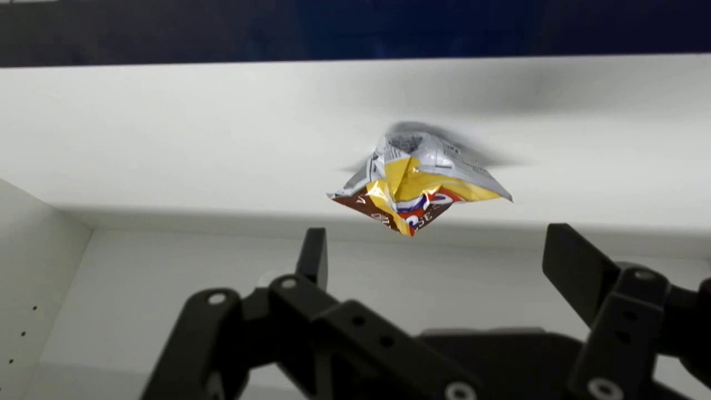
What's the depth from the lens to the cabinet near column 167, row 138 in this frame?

Approx. 14.3 in

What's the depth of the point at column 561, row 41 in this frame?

Approx. 9.5 in

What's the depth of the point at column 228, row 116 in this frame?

Approx. 12.8 in

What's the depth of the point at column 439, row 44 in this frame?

Approx. 10.1 in

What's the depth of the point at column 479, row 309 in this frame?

Approx. 19.3 in

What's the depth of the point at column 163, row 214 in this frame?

Approx. 20.7 in

